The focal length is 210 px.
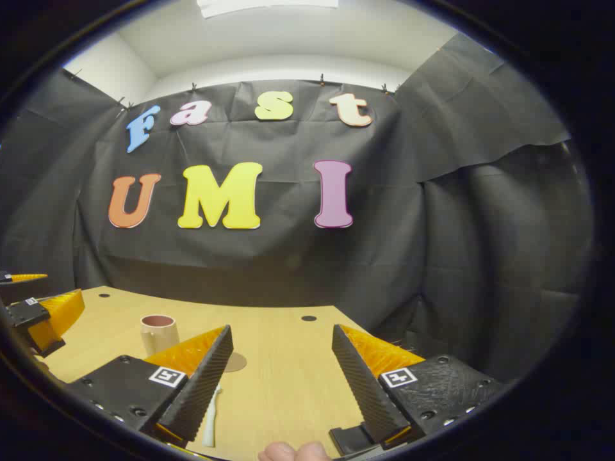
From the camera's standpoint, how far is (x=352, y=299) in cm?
79.7

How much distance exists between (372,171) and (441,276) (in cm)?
59.7

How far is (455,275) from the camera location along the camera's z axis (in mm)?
641

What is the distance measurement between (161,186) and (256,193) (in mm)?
474

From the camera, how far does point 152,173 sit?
768 mm

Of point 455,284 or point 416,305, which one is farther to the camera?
point 416,305

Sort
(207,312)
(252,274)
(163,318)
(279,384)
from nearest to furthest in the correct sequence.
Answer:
(279,384)
(163,318)
(207,312)
(252,274)

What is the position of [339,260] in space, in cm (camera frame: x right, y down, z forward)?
(12.7, 13.3, 80.4)

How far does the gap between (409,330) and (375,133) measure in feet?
3.581

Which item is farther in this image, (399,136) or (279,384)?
(399,136)

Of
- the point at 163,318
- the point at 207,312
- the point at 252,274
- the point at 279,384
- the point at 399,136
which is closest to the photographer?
the point at 279,384

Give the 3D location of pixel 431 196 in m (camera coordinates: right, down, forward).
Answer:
(0.560, -0.172, 0.791)

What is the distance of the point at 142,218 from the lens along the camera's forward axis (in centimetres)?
71.6

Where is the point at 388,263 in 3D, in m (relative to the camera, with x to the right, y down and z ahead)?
(0.341, 0.152, 0.803)

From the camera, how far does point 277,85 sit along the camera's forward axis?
3.174ft

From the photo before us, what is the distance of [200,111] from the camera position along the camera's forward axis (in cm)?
87.2

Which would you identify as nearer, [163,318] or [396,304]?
[163,318]

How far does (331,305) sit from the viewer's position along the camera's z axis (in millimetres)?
796

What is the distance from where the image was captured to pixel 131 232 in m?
0.690

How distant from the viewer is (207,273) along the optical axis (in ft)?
2.398

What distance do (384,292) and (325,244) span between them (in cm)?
35.0

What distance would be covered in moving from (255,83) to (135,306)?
1507mm

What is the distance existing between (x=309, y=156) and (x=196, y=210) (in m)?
0.556
